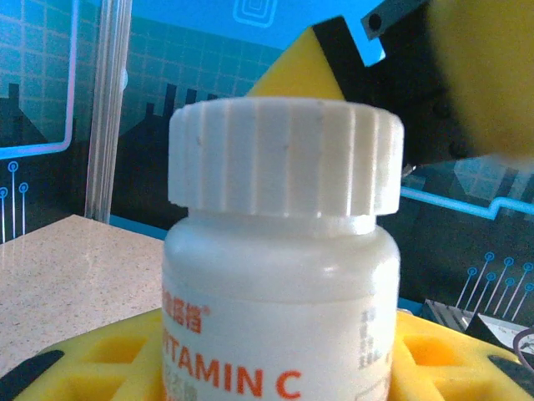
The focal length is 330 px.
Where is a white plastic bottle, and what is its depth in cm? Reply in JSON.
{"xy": [280, 265], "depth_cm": 4.0}
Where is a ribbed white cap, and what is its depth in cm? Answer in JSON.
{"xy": [264, 156], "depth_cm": 4.0}
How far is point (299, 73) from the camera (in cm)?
10.7
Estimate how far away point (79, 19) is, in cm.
55.2
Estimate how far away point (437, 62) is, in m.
0.10
